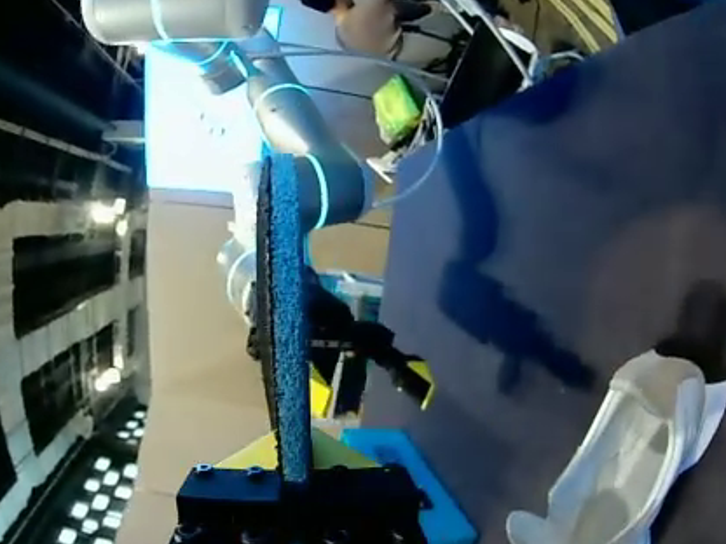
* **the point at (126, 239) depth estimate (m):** 6.26
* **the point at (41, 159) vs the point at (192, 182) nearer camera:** point at (192, 182)
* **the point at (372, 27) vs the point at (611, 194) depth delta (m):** 1.13
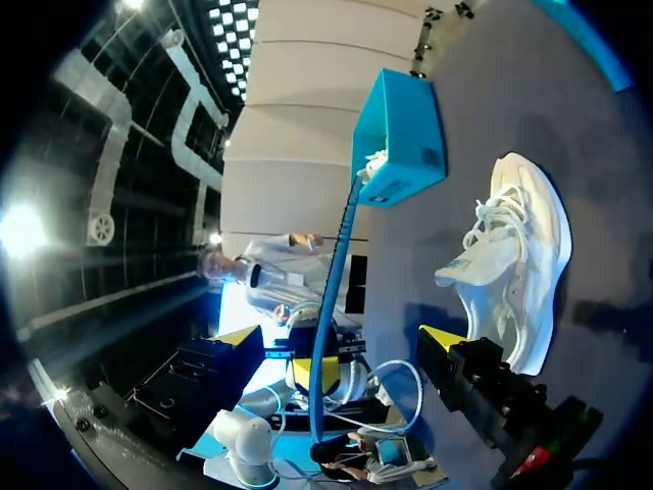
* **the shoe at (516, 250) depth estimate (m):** 0.15
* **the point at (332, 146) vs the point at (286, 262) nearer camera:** point at (286, 262)
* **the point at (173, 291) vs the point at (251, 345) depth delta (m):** 4.17
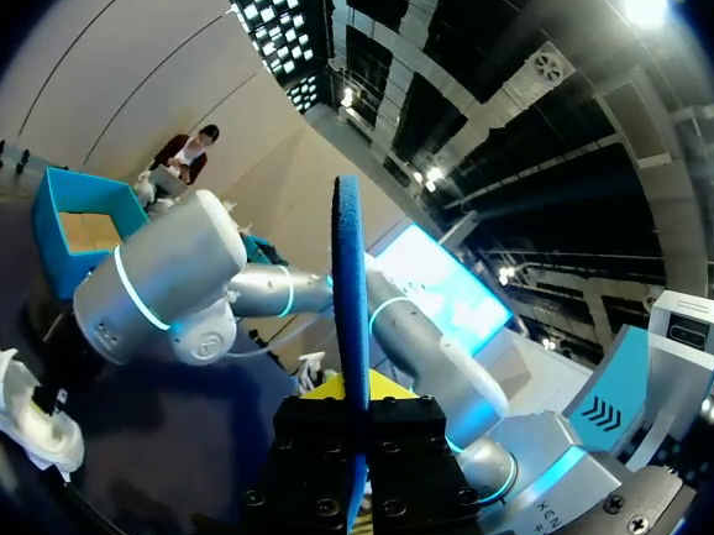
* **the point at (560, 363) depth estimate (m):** 2.09
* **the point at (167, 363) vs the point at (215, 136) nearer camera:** point at (167, 363)
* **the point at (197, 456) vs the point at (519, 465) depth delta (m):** 0.06
